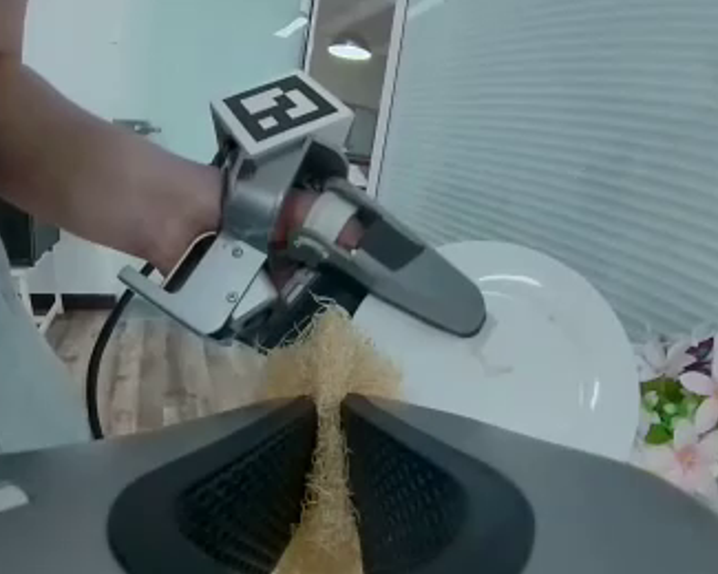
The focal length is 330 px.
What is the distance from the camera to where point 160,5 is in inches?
39.21

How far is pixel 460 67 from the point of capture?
63.4 centimetres

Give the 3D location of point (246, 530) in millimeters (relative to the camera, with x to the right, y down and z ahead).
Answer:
(-28, 66, 77)

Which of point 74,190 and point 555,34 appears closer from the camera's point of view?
point 74,190

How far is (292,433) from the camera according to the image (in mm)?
100

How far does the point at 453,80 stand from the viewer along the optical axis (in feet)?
2.163

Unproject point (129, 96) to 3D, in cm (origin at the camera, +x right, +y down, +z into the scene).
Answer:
(-101.9, -82.0, 111.6)

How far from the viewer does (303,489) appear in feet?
0.356

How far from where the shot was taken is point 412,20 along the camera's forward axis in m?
0.731

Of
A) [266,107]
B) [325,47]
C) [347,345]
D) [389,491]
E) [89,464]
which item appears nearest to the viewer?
[89,464]

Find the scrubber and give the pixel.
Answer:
(334,371)

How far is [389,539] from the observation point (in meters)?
0.089

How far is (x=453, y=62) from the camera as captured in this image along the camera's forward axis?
649mm

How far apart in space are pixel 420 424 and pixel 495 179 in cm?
63.5

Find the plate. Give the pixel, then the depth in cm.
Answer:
(537, 341), 16.7 cm

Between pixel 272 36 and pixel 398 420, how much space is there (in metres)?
1.822

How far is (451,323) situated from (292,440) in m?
0.099

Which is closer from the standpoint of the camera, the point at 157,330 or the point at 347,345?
the point at 347,345
